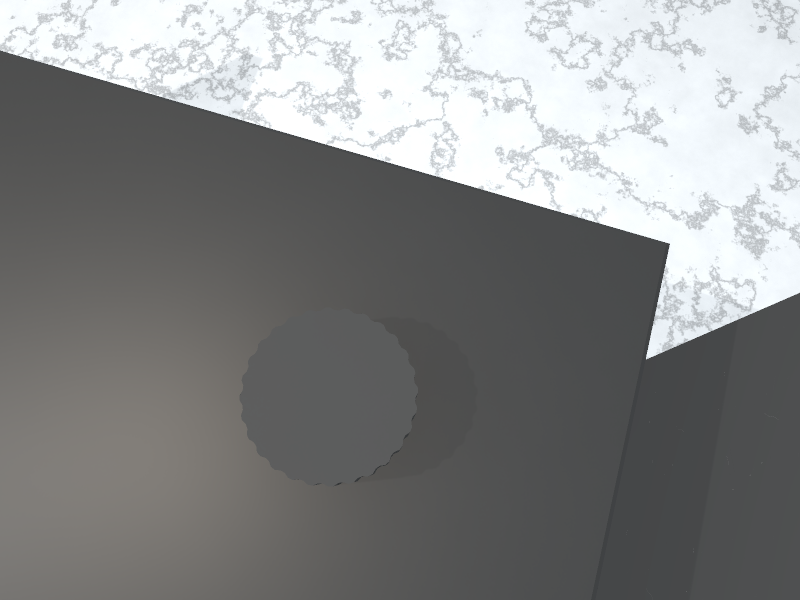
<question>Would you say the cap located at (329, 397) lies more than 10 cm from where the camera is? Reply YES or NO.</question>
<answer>YES</answer>
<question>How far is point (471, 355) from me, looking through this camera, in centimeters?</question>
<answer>22.4 cm</answer>
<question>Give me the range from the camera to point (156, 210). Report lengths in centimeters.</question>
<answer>23.6 cm</answer>
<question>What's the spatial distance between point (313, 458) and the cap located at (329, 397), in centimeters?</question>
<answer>1.9 cm</answer>
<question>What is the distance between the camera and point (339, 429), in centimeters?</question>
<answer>19.2 cm</answer>
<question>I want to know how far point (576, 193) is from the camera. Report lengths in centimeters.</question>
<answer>108.2 cm</answer>
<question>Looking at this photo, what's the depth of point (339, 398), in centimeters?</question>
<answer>19.5 cm</answer>
